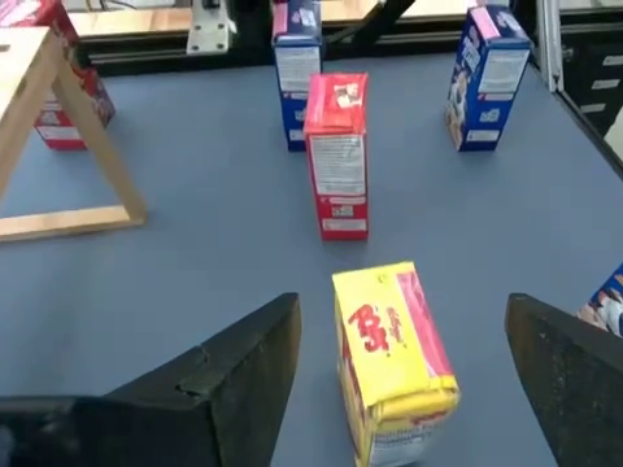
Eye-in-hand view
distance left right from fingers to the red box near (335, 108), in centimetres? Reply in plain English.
Best guess: 3.2 cm left.
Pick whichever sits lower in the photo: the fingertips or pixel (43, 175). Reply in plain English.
In the photo, the fingertips appear lower than pixel (43, 175).
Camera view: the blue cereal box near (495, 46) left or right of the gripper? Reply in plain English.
My answer: right.
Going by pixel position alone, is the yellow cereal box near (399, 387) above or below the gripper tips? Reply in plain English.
In the photo, the yellow cereal box near (399, 387) is below the gripper tips.
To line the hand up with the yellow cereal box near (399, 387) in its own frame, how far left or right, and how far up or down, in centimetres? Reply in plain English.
Move the gripper 0.3 cm right and 5.9 cm down.
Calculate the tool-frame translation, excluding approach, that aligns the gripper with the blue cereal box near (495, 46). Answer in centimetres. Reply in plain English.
The alignment correction needed for the blue cereal box near (495, 46) in the tool frame is 9.8 cm right and 8.7 cm up.
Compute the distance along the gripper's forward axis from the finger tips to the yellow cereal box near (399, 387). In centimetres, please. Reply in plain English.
It's 4.2 cm.
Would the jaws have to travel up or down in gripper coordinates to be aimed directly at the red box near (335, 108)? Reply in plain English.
In gripper coordinates, the vertical direction toward the red box near (335, 108) is up.
